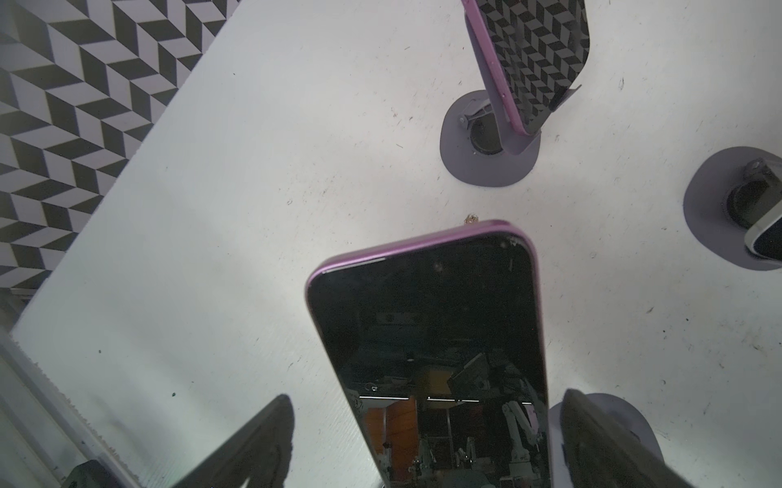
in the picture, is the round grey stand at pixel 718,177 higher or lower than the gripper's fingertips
higher
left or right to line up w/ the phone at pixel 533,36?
right
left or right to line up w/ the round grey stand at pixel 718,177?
right
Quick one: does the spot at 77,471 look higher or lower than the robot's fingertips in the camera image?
lower
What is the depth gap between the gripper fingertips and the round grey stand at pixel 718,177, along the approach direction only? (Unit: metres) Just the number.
0.150
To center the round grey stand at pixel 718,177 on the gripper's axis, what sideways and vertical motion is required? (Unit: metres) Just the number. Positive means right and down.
0.234, -0.045
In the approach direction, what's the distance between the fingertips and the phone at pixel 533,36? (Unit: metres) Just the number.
0.127
